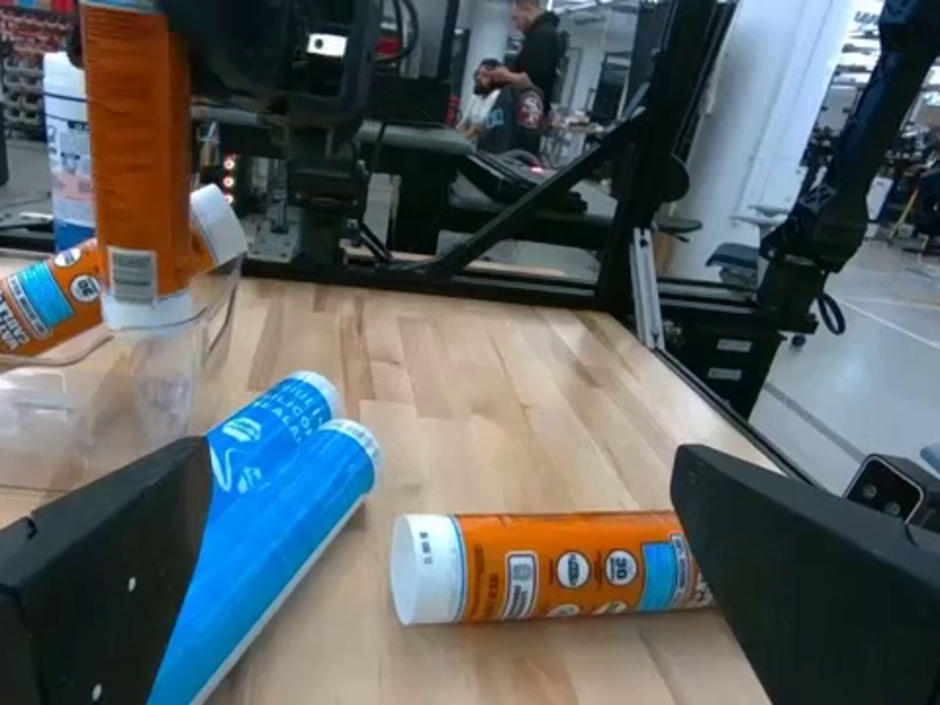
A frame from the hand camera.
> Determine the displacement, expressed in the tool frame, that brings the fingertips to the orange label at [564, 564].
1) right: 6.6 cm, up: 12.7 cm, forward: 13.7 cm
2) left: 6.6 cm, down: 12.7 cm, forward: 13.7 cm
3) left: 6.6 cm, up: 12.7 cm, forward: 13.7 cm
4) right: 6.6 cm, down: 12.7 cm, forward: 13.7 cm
4)
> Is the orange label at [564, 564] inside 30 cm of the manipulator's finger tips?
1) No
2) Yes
2)
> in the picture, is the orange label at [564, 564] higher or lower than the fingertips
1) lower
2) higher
1)
